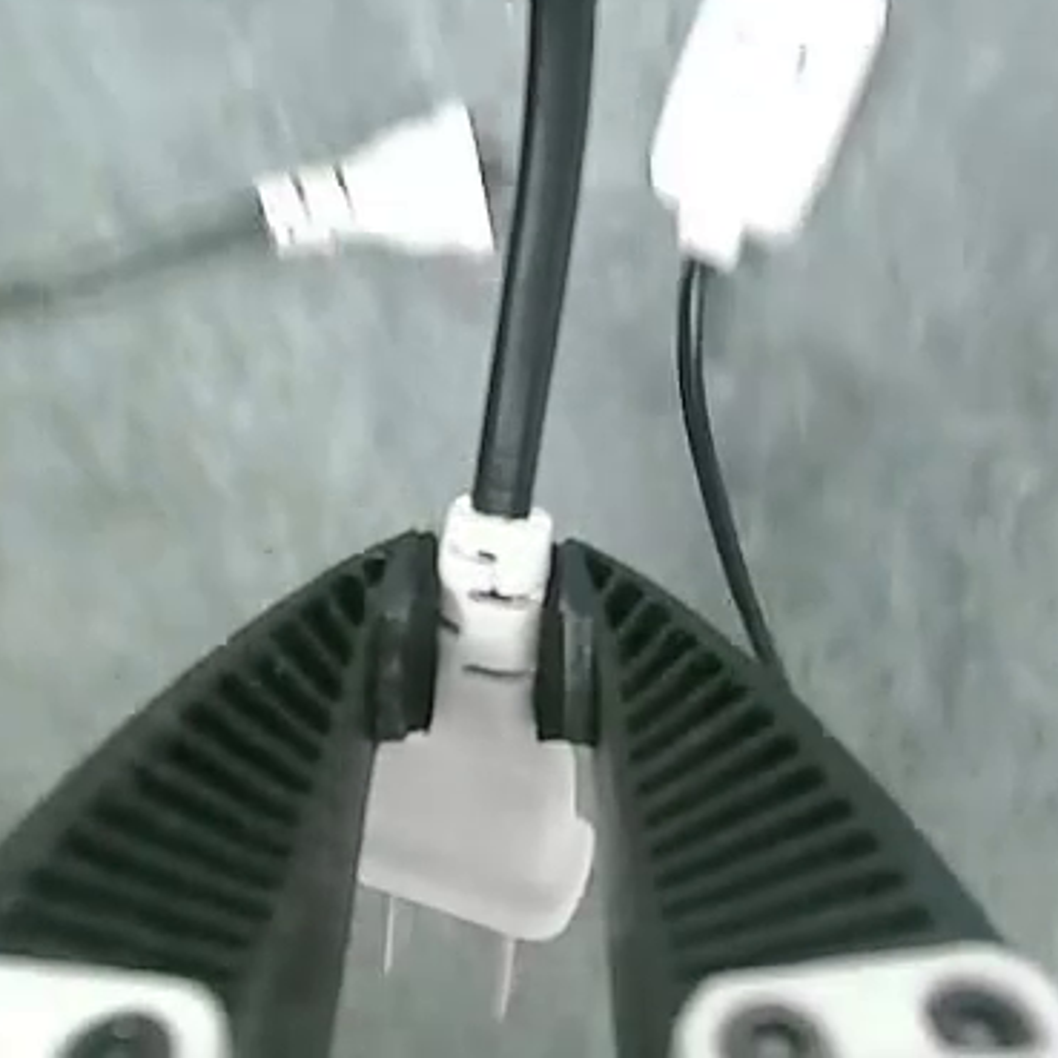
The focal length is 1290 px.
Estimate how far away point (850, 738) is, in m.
0.276
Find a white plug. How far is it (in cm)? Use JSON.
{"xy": [781, 53], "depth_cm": 24.5}
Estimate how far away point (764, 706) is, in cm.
10.3
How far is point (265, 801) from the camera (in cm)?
9.2
